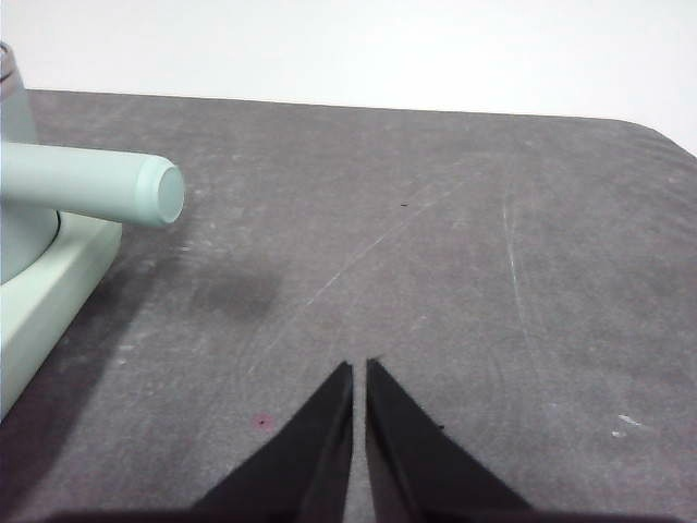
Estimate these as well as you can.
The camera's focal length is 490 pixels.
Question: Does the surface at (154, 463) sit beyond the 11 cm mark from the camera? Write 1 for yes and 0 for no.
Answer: 1

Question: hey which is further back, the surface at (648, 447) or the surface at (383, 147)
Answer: the surface at (383, 147)

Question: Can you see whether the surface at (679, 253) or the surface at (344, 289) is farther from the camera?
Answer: the surface at (679, 253)

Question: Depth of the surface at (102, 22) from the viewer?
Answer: 62.8 cm

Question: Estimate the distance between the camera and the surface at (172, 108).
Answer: 62.8 cm

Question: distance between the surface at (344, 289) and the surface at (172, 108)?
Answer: 42.2 cm

